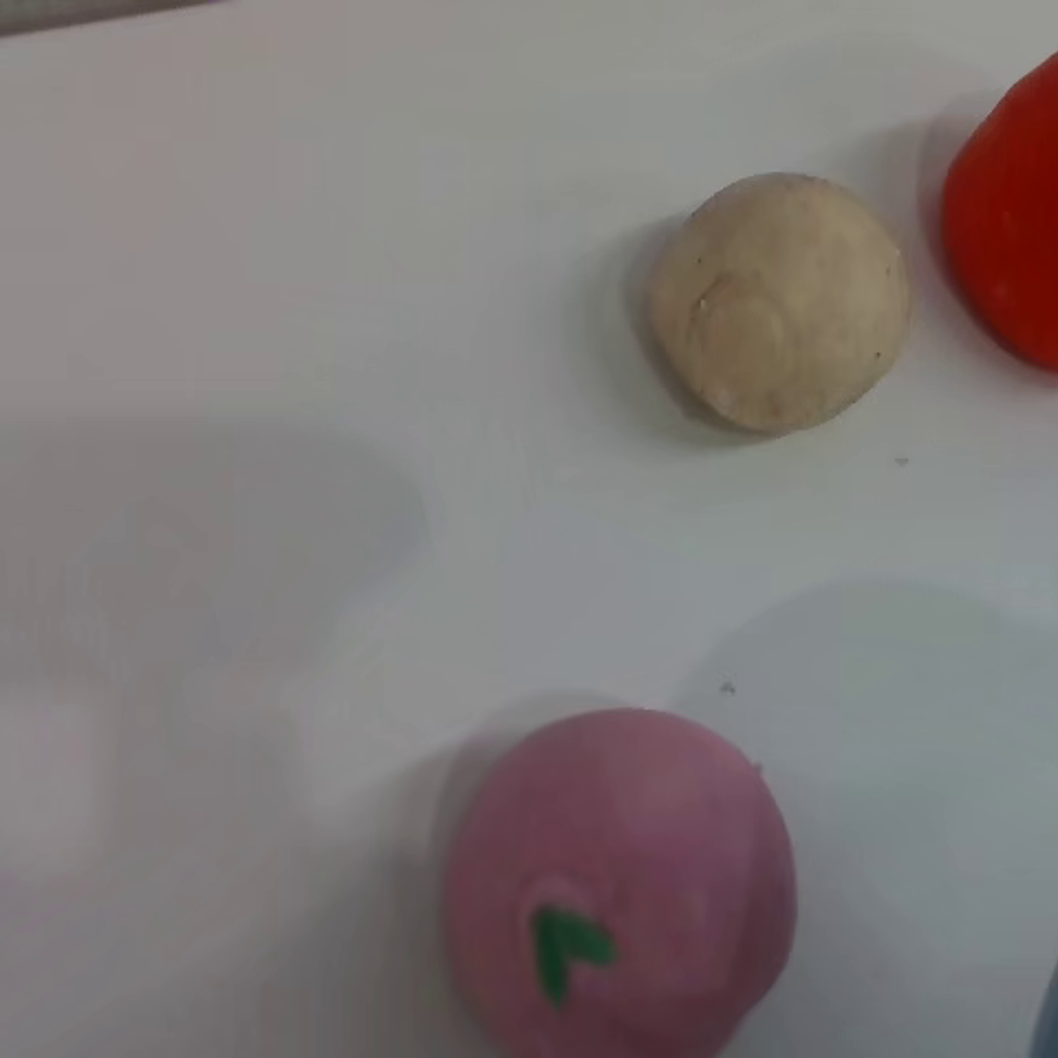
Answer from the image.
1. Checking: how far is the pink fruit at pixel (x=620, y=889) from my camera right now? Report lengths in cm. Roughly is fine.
From where the picture was taken, the pink fruit at pixel (x=620, y=889) is about 22 cm away.
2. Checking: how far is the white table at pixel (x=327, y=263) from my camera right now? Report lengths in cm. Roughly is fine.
From where the picture was taken, the white table at pixel (x=327, y=263) is about 30 cm away.
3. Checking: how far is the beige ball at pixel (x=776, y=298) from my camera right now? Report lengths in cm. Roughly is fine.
From where the picture was taken, the beige ball at pixel (x=776, y=298) is about 28 cm away.
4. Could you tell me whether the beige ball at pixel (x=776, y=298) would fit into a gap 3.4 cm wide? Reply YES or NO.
NO
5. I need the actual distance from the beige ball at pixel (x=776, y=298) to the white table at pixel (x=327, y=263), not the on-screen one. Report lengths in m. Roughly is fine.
The white table at pixel (x=327, y=263) lies at a distance from the beige ball at pixel (x=776, y=298) of about 0.10 m.
